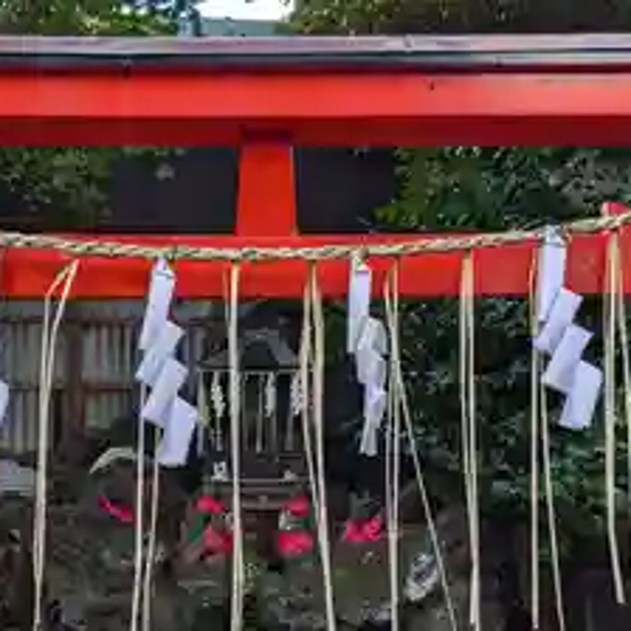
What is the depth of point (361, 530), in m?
6.219
